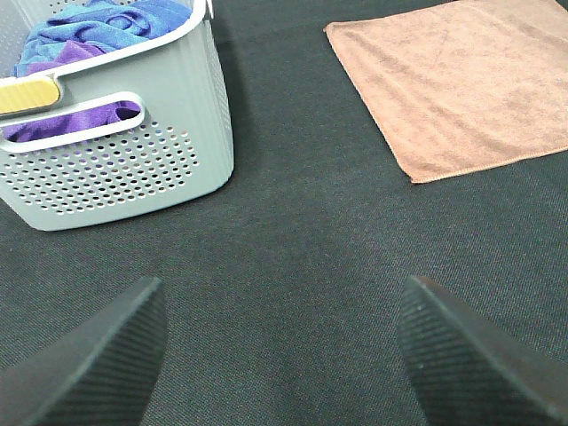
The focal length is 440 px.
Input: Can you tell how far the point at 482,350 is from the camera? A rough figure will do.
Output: 8 centimeters.
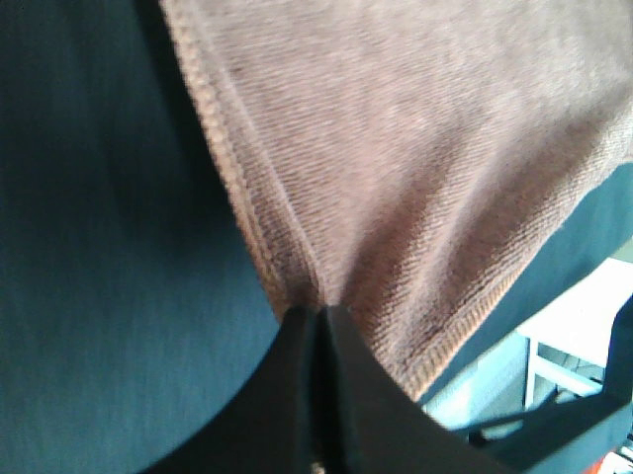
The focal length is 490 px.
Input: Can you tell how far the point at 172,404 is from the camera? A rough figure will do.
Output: 16 centimeters.
